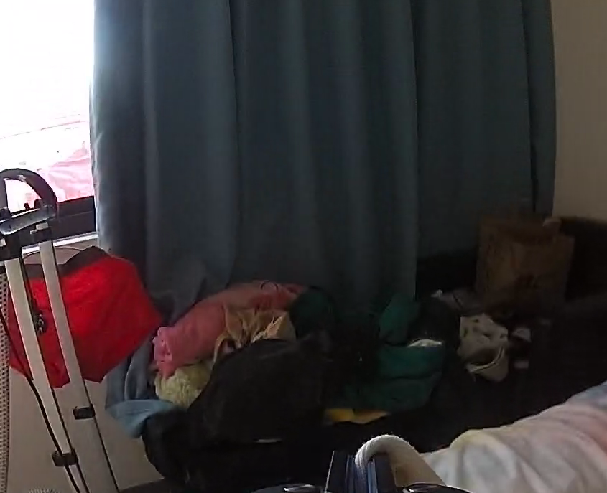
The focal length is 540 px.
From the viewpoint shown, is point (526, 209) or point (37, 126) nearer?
point (37, 126)

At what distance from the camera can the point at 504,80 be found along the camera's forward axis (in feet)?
5.785

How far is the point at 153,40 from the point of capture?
130.5 centimetres

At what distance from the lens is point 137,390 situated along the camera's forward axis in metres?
1.253

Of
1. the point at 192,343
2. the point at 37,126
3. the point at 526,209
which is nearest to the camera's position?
the point at 192,343

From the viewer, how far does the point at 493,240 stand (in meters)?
1.635

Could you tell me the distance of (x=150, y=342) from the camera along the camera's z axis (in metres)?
1.286

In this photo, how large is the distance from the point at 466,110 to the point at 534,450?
1354mm

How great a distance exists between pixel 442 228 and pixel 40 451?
1.440 m

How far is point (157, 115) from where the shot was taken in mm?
1334

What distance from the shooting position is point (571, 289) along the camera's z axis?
1616 mm

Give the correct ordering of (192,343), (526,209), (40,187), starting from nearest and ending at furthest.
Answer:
(40,187) < (192,343) < (526,209)

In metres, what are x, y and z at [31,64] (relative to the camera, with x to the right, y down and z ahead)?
(-0.800, -0.557, 1.371)

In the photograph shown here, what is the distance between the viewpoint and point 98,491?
115.7cm

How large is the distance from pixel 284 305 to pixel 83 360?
52.9cm

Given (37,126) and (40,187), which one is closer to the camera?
(40,187)

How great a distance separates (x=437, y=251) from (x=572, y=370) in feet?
2.253

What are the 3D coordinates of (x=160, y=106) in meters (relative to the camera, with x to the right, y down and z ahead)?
(-0.373, -0.371, 1.336)

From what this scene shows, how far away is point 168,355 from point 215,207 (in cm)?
41.7

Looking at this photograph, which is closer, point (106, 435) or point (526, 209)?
point (106, 435)

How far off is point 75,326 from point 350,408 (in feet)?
2.024

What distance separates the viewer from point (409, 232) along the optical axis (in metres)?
1.632

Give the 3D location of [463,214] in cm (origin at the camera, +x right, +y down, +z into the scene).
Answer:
(53.5, -11.8, 175.8)
